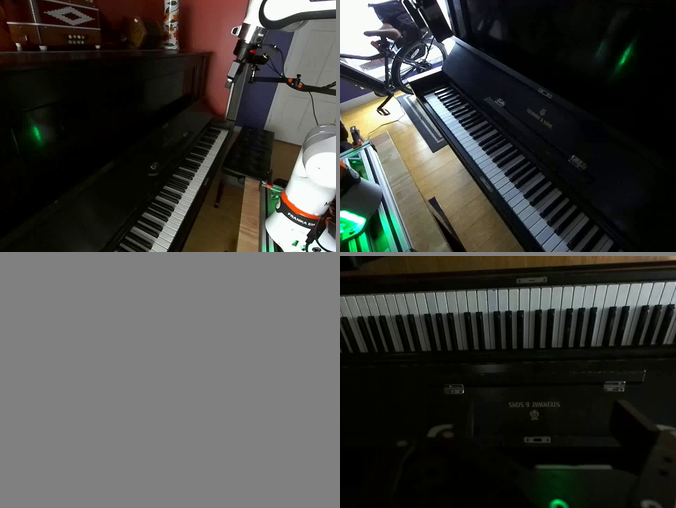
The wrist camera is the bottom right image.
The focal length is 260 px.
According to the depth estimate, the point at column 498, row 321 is 0.600 metres from the camera.
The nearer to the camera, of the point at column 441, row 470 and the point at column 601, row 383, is the point at column 441, row 470.
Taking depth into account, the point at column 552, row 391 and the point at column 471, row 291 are 0.303 metres apart.
